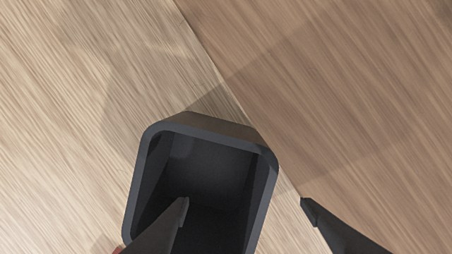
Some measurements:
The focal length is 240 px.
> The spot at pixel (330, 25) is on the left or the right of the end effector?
right
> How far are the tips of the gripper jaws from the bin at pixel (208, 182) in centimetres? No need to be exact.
10
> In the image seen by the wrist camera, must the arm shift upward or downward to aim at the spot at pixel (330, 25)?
up
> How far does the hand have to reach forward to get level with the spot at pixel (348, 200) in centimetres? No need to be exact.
10
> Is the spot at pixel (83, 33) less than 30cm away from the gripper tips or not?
Yes
